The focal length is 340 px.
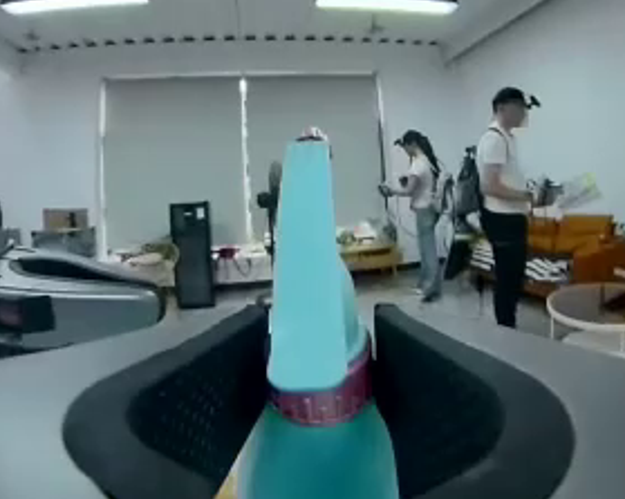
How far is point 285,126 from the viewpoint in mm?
3689

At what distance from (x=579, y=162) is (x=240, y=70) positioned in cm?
361.8

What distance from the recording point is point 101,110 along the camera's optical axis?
3.347 m

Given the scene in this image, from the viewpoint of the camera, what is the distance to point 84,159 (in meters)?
3.431

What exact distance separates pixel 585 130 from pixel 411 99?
2.108 m

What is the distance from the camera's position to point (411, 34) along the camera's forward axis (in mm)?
3316

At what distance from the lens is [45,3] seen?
5.301 ft

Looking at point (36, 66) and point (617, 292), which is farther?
point (36, 66)

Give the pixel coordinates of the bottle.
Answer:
[310, 462]

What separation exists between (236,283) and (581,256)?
329.2 cm

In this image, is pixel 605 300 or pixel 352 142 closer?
pixel 605 300

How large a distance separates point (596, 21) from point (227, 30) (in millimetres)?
3567

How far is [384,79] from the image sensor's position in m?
3.646

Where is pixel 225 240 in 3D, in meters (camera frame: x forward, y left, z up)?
(3.932, 1.003, 0.080)

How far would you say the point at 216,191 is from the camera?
148.79 inches

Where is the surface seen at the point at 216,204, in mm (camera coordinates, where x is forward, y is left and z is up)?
(3814, 1102, 477)

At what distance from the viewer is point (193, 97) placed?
3.480m
